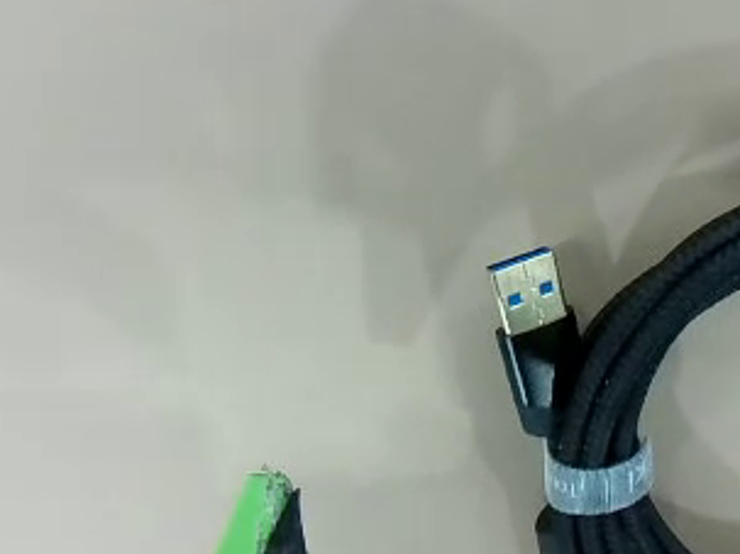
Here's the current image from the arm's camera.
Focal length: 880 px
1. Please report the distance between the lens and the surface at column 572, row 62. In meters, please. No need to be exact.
0.16 m
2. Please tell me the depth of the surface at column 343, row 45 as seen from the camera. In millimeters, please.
160 mm
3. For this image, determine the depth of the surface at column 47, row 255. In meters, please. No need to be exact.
0.18 m
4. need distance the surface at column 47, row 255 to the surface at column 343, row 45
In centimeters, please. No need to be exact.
8 cm
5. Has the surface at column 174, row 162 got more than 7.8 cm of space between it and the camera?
yes
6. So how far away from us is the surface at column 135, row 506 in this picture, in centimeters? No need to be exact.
21 cm
